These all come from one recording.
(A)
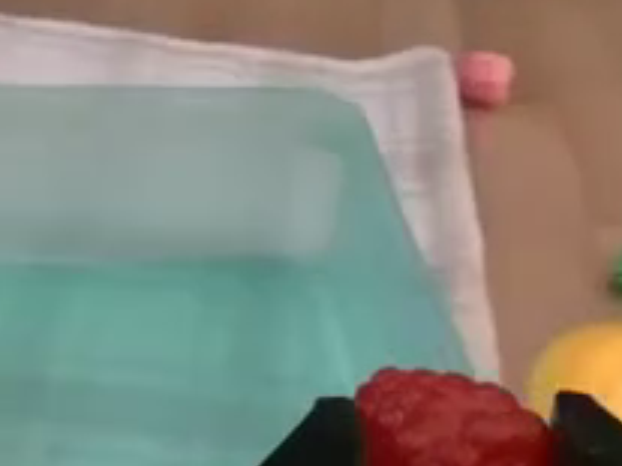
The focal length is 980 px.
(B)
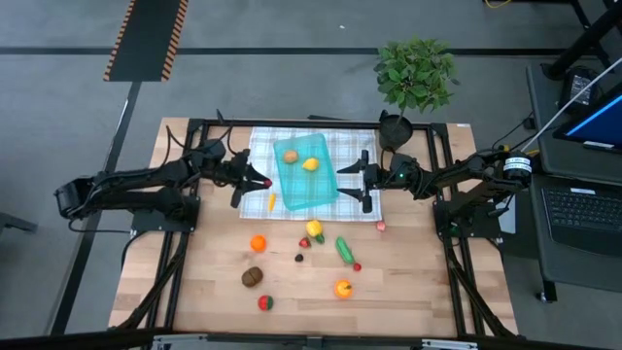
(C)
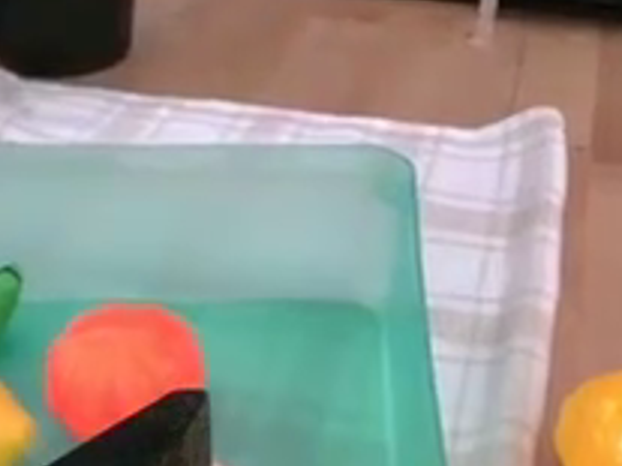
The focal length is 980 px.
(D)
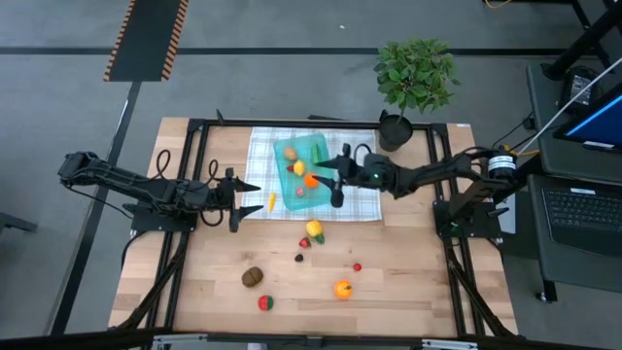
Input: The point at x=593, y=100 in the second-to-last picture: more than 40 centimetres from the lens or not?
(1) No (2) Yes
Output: (2) Yes
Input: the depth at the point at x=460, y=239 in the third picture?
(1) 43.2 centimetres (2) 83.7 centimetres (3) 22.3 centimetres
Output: (1) 43.2 centimetres
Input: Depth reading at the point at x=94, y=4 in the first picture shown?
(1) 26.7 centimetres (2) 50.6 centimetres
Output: (2) 50.6 centimetres
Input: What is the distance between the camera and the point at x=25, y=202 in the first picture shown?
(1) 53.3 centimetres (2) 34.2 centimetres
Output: (2) 34.2 centimetres
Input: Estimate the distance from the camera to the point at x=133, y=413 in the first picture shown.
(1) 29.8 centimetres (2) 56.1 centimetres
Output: (1) 29.8 centimetres
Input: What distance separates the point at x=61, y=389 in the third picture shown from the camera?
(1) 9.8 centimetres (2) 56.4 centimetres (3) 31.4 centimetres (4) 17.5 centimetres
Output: (3) 31.4 centimetres
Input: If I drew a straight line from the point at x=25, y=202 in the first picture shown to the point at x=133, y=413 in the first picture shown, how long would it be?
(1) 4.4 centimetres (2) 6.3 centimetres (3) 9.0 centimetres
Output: (3) 9.0 centimetres
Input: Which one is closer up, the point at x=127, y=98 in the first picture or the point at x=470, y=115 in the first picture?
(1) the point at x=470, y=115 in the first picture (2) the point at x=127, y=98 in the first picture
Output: (2) the point at x=127, y=98 in the first picture
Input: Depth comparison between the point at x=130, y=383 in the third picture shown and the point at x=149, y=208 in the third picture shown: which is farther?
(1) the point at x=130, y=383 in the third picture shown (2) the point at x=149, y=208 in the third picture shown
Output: (2) the point at x=149, y=208 in the third picture shown
